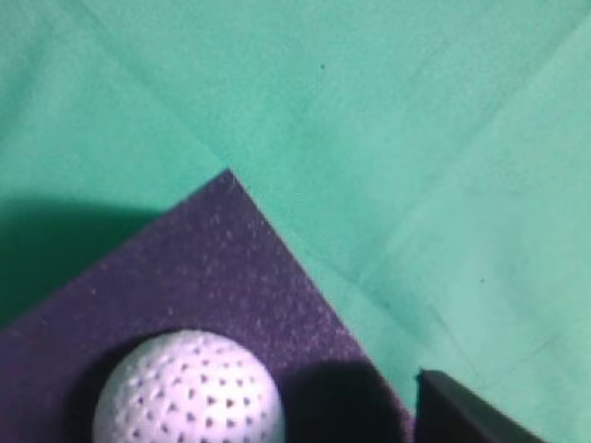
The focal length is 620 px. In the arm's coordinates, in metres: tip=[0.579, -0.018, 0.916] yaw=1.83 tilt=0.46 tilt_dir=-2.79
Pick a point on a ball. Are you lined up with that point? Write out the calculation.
Ball: pixel (190, 430)
Going straight down, the gripper lands at: (199, 358)
Error right in the picture: about -0.002 m
Error up in the picture: about -0.014 m
Picture right, in the arm's axes = (cos(yaw), sin(yaw)) = (cos(1.83), sin(1.83)) = (-0.256, 0.967)
Picture up, in the arm's axes = (-sin(yaw), cos(yaw)) = (-0.967, -0.256)
Move = error right * picture right + error up * picture up = -0.002 * (-0.256, 0.967) + (-0.014) * (-0.967, -0.256) = (0.014, 0.002) m
Target = tip + move = (0.579, -0.018) + (0.014, 0.002) = (0.593, -0.016) m
Distance to move = sqrt(0.014^2 + 0.002^2) = 0.014 m
Lined up (within 0.02 m)? 0.014 < 0.02, so yes
